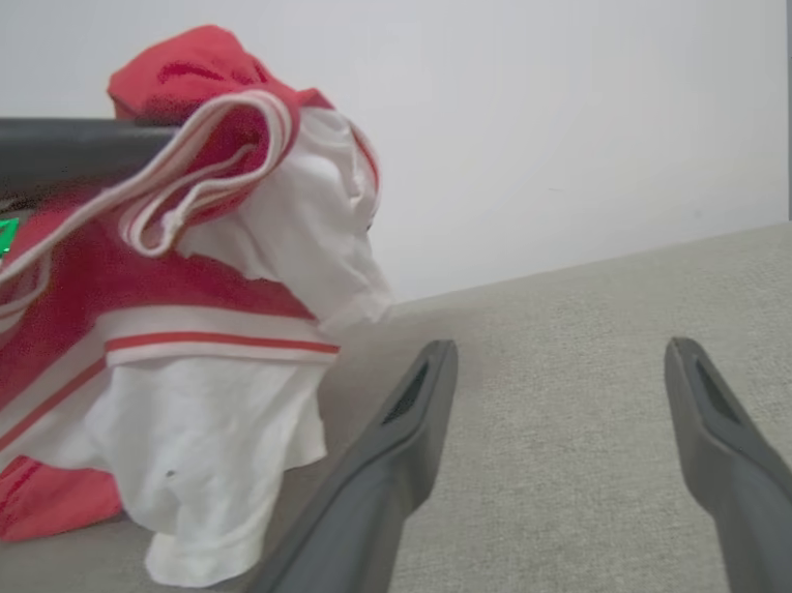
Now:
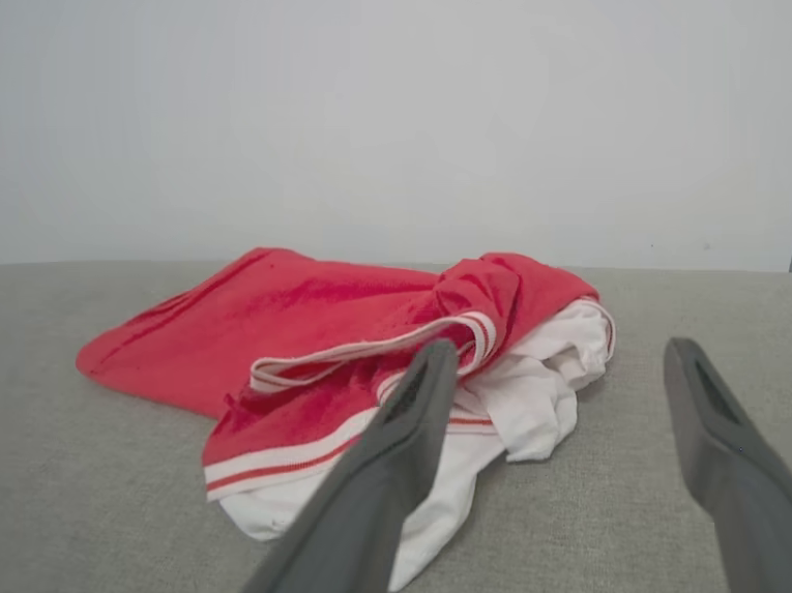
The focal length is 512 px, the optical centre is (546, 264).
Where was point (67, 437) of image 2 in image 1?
[42, 587]
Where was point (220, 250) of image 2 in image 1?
hidden
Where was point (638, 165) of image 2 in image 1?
[606, 145]
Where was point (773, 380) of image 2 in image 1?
out of view
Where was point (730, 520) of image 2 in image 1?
on the gripper
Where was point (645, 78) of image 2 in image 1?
[591, 53]
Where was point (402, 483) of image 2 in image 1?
on the gripper
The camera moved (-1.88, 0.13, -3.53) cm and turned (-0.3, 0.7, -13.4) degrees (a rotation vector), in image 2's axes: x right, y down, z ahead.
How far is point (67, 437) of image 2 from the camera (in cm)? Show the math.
Same point in image 1: (42, 587)
Lens distortion: too large to triangulate
Estimated depth ≈ 26.7 cm
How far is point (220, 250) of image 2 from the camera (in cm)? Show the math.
Same point in image 1: hidden, so can't triangulate
Estimated depth ≈ 65.2 cm
